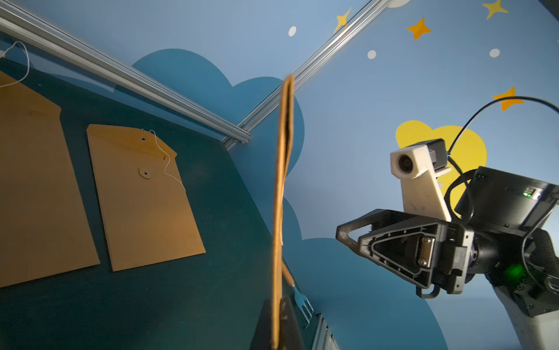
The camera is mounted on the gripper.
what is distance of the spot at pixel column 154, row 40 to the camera 38.6 cm.
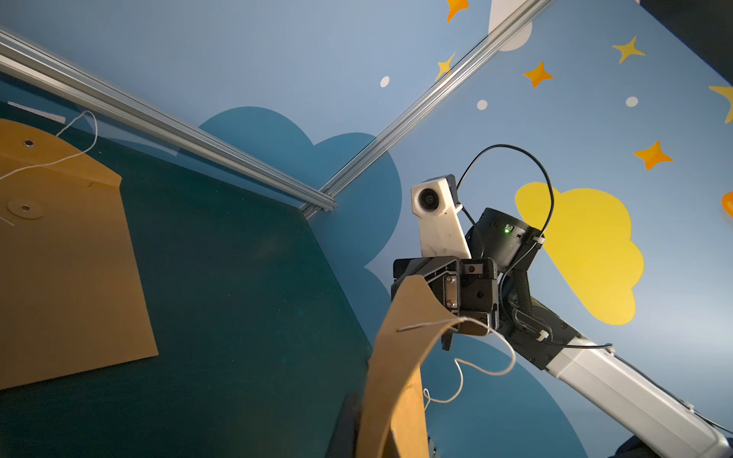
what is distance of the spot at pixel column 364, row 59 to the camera 51.7 cm.
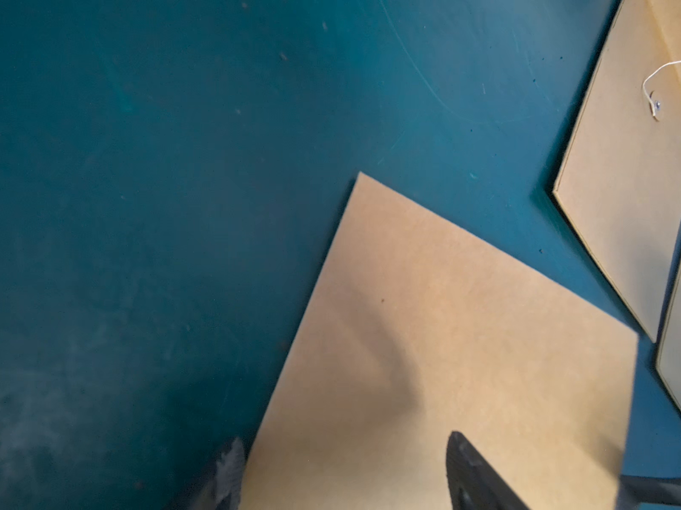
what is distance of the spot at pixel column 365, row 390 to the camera 11.1 cm.
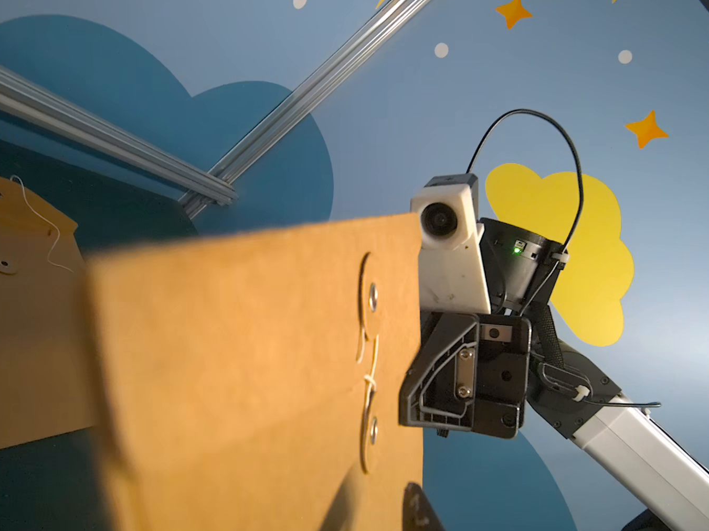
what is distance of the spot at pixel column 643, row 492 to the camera 30.1 cm.
